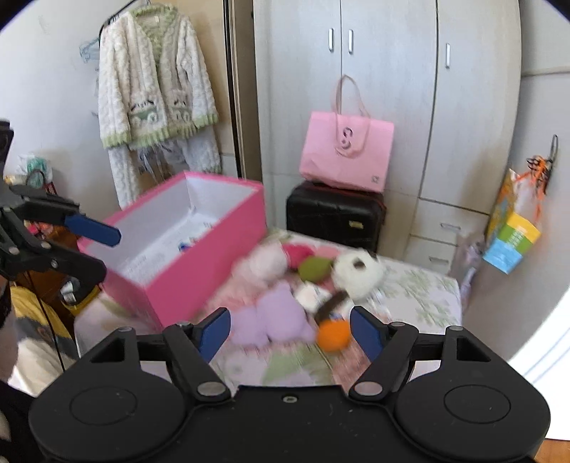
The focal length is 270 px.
the white panda plush located at (x=359, y=272), width
No need to be exact.
Answer: roughly 7 cm
The green sponge is how far from the camera? No need to be exact.
Answer: roughly 40 cm
How far back from the lens is the white panda plush located at (x=359, y=272)? No need to be exact.
Answer: roughly 36 cm
Estimate how far from the lens the purple plush located at (x=278, y=319) is. No need to be exact.
Answer: roughly 33 cm
